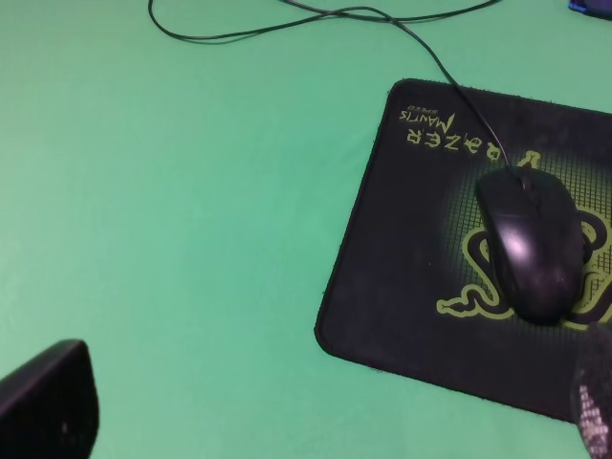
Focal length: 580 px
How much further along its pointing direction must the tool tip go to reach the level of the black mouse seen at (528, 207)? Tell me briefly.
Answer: Estimated 0.247 m.
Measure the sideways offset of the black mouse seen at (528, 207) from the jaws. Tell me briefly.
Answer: Close to 0.137 m right.
